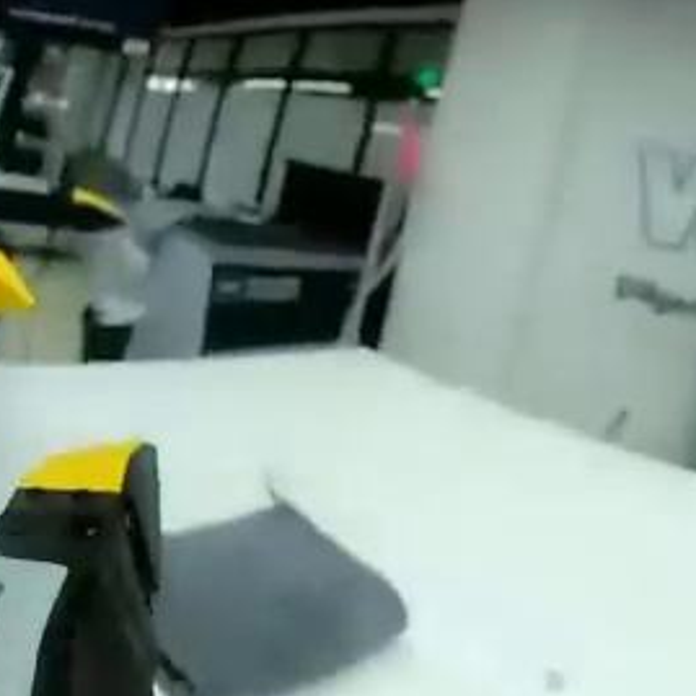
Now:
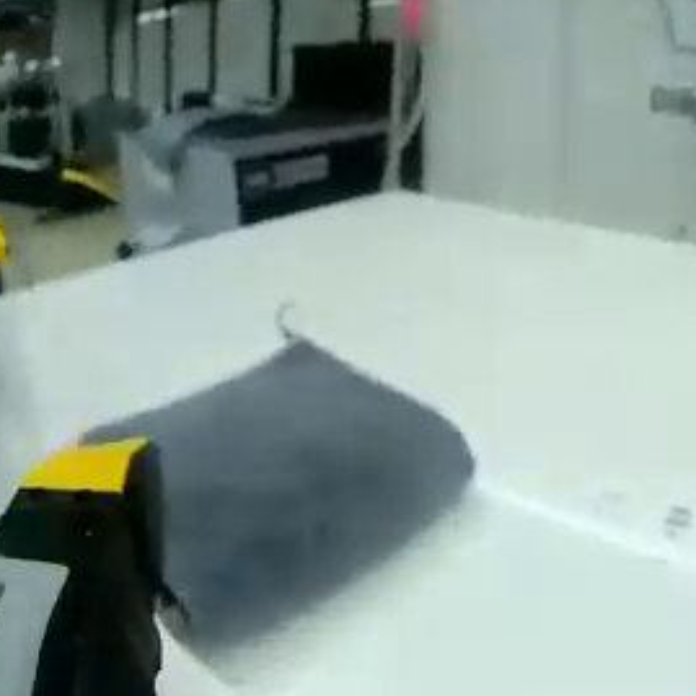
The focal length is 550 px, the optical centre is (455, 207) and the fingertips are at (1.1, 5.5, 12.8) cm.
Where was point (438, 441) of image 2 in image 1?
[381, 598]
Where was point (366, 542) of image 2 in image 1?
[323, 663]
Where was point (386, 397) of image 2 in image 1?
[344, 558]
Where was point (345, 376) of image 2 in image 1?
[315, 536]
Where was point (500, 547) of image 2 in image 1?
[420, 681]
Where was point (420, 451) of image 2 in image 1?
[366, 603]
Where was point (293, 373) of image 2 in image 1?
[279, 531]
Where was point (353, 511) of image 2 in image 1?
[308, 640]
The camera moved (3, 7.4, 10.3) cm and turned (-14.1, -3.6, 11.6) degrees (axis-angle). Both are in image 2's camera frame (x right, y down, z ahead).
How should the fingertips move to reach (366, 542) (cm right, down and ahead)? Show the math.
Same point in image 1: (323, 663)
Lens distortion: large, but it mostly cancels out here
Without the rotation = (323, 663) rotated by (14.1, 3.6, -11.6) degrees = (443, 479)
Shift in x = 443 - 366 = 77 px
Pixels from centre = 443 - 455 = -12 px
Depth = (focal length * move right - pixels from centre * move ahead) / shift = (550 * 3 - (-12) * 10.3) / 77 = (1650 - (-123.6)) / 77 = 1773.6 / 77 = 23.0 cm
Right of the camera ~ -4.4 cm
Down from the camera ~ 16.3 cm
From the fingertips = (right, down, depth) - fingertips = (-4.4, 16.3, 23.0) - (1.1, 5.5, 12.8) = (-5.5, 10.8, 10.2) cm
If I closed now, would that point be between the fingertips? no
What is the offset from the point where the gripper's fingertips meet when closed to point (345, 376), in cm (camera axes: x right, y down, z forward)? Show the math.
Same point in image 1: (315, 536)
Lens distortion: too large to triangulate
Depth by eye ~ 33.2 cm
Right of the camera ~ -7.0 cm
Down from the camera ~ 10.7 cm
From the fingertips = (right, down, depth) - fingertips = (-7.0, 10.7, 33.2) - (1.1, 5.5, 12.8) = (-8.1, 5.2, 20.4) cm
If I closed now, would that point be between the fingertips? no
